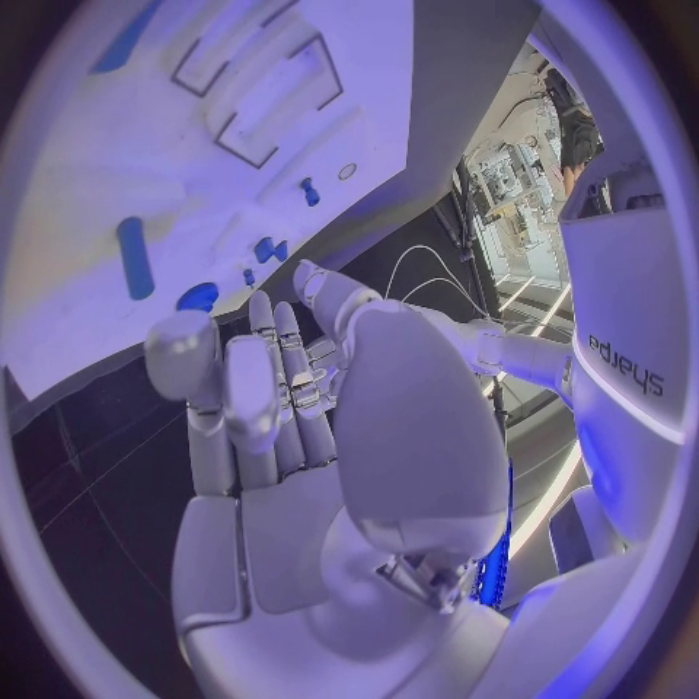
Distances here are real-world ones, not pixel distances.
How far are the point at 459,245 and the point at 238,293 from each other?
2.437 ft

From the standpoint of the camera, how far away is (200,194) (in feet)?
0.331

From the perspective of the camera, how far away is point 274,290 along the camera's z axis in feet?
1.474

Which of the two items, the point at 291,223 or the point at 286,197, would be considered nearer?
the point at 286,197

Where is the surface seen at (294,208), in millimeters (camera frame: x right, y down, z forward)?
(-53, -125, 195)

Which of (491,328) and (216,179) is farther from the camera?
(491,328)

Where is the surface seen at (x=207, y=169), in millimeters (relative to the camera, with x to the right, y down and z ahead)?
(-87, -93, 89)

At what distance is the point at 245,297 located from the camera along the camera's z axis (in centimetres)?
36.3

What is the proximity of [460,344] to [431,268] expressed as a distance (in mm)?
366

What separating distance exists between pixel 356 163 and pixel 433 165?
0.204m

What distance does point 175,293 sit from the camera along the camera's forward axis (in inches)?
6.89

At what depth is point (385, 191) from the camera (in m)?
0.287

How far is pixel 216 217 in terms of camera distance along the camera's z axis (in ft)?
0.432

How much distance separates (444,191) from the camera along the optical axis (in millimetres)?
481

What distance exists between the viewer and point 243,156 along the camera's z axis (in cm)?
8.4

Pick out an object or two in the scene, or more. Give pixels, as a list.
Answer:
- board (88, 146)

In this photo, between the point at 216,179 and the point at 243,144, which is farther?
the point at 216,179

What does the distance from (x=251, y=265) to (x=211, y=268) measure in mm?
65
